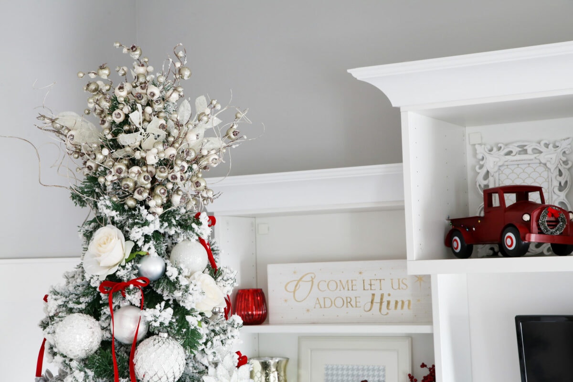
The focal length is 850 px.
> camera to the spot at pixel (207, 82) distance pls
3.48 m
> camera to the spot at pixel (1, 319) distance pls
2.62 m
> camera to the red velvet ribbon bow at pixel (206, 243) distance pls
2.16 m
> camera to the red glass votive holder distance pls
3.02 m
